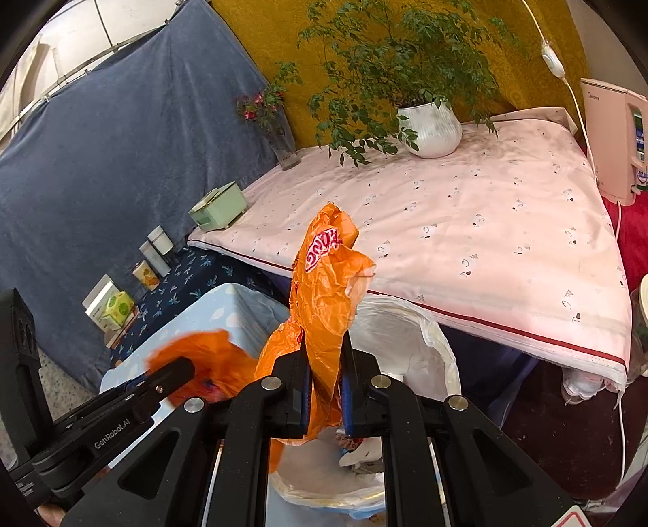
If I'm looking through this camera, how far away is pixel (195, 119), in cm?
About 90.7cm

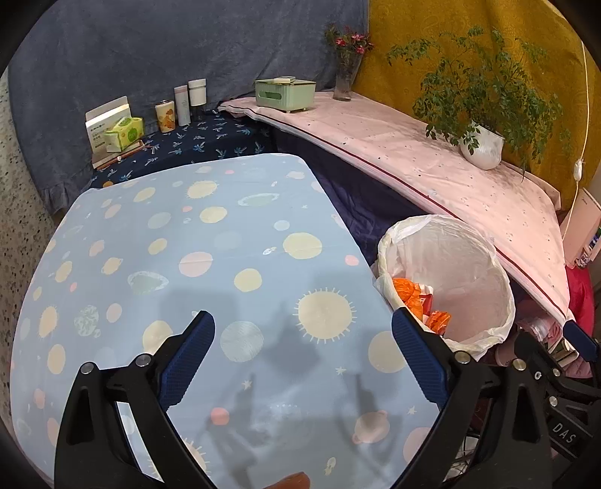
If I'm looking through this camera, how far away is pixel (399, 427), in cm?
About 15.8cm

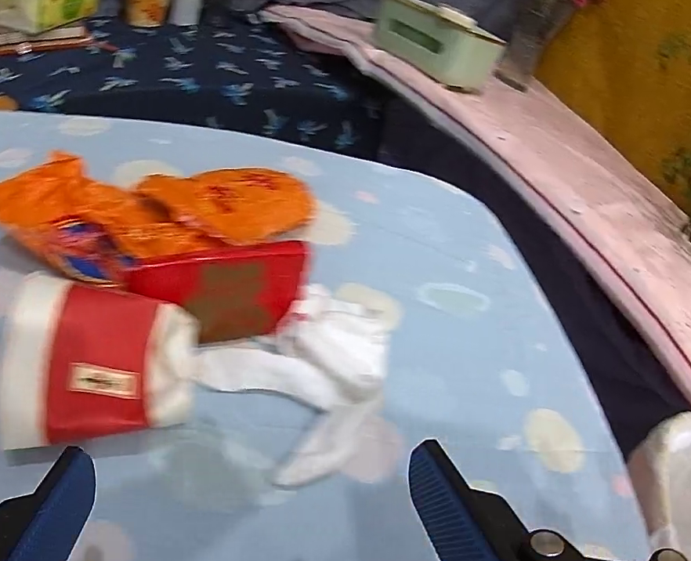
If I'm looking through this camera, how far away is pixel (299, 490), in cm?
About 21.2cm

